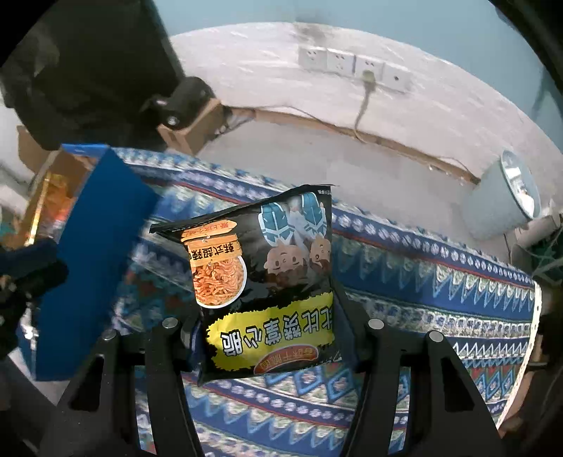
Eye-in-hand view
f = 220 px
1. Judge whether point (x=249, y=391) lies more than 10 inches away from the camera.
no
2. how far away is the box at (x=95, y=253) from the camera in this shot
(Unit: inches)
I'd say 7.2 inches.
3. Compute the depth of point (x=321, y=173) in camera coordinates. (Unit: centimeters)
Somewhere near 68.5 centimeters.
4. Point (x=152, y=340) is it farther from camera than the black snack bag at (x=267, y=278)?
no
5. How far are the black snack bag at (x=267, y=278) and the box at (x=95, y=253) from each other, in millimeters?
Estimated: 220 millimeters.
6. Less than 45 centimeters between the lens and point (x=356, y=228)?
yes
